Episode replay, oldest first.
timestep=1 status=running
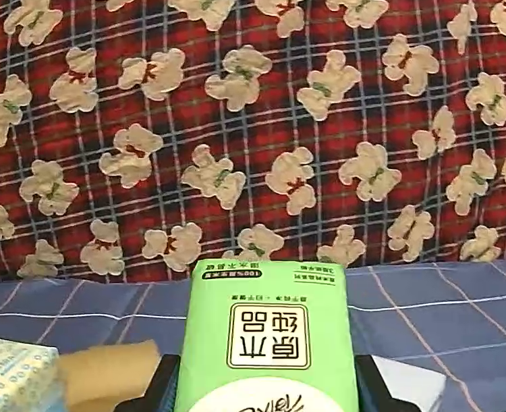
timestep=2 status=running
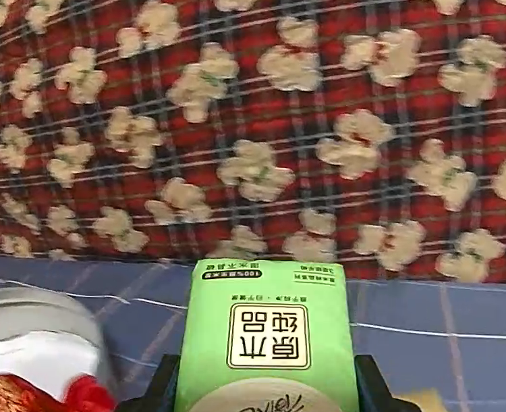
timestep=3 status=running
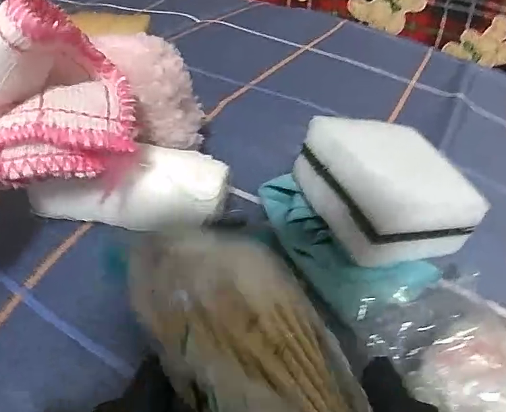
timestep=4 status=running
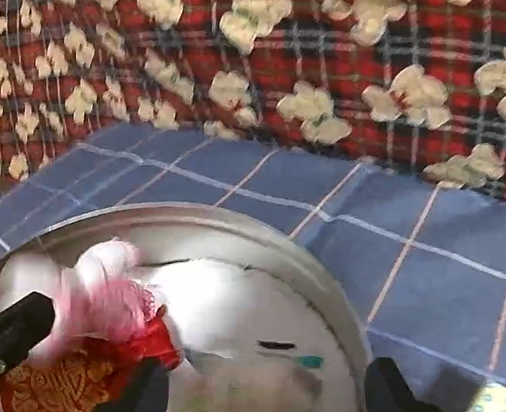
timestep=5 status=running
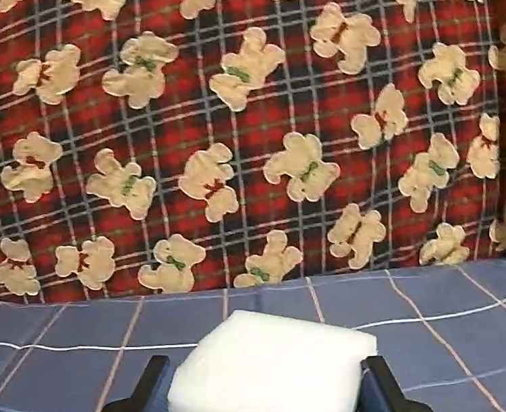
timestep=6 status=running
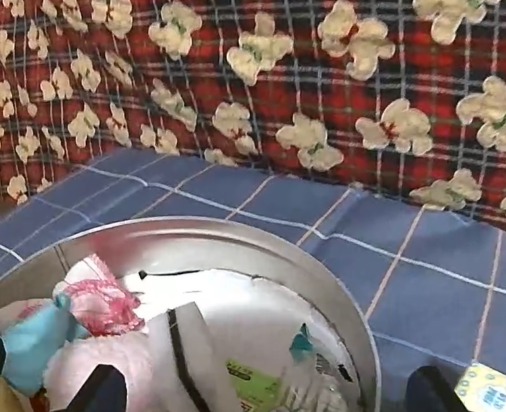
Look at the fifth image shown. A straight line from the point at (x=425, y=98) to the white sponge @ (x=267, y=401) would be 40.0 centimetres long.
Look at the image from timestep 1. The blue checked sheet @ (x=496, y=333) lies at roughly 32.6 centimetres from the camera.
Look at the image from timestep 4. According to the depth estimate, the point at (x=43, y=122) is 71.2 centimetres from the camera.
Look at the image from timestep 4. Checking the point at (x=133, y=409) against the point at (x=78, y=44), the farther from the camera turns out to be the point at (x=78, y=44).
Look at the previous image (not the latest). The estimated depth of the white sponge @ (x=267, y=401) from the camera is 9.8 centimetres.
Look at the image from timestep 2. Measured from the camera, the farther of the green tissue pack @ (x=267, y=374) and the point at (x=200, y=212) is the point at (x=200, y=212).
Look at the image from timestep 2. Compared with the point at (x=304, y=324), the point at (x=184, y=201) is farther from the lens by 37.0 centimetres.
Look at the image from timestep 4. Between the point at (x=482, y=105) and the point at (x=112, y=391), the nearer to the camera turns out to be the point at (x=112, y=391).
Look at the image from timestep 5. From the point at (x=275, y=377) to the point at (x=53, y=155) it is 36.7 centimetres.
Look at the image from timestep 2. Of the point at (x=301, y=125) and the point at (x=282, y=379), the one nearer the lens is the point at (x=282, y=379).
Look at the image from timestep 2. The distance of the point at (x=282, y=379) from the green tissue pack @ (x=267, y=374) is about 0.4 centimetres.
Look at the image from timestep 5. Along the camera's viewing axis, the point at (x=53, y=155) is 39.0 centimetres out.
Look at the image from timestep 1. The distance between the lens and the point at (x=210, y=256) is 50.5 centimetres.
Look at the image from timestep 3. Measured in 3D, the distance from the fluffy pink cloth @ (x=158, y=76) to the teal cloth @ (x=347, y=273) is 10.0 centimetres.
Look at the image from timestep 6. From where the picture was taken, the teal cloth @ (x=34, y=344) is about 19.2 centimetres away.
